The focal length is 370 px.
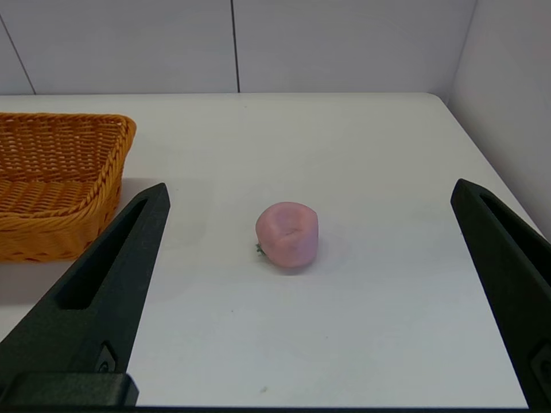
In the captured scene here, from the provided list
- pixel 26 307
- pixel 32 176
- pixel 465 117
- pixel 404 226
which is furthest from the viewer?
pixel 465 117

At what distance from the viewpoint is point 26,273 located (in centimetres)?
37.6

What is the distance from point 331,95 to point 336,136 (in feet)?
0.517

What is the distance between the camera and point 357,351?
29.8 centimetres

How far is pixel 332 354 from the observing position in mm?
297

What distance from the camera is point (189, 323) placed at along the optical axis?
0.324 metres

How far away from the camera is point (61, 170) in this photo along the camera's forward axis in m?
0.475

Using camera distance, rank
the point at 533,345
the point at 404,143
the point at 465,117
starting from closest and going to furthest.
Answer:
the point at 533,345, the point at 404,143, the point at 465,117

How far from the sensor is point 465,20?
0.612 meters

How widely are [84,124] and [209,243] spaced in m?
0.220

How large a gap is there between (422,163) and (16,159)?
1.740ft

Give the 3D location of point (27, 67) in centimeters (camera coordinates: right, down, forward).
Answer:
(-47.7, -26.7, 71.0)

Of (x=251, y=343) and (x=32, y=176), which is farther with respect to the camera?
(x=32, y=176)

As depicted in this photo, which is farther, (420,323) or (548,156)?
(548,156)

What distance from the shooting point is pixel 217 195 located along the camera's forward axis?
46.7cm

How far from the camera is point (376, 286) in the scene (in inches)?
13.70

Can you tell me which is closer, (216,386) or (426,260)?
(216,386)

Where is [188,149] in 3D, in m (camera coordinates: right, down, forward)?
(-0.131, -0.086, 0.558)

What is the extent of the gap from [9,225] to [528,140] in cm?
58.0

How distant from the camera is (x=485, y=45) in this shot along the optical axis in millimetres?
565

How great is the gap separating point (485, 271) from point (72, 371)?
0.336 ft

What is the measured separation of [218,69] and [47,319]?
67.9cm

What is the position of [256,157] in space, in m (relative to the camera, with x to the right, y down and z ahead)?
(-0.027, -0.070, 0.534)
